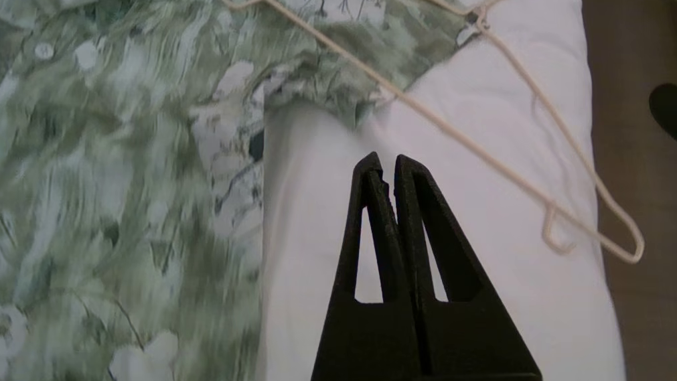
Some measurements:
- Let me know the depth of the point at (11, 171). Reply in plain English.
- The distance between the lens and the point at (11, 171) is 11.9 inches.
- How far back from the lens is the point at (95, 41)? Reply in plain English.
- The z-distance from the camera to the point at (95, 41) is 13.6 inches.
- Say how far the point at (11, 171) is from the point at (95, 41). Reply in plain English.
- The point at (11, 171) and the point at (95, 41) sit about 4.6 inches from each other.
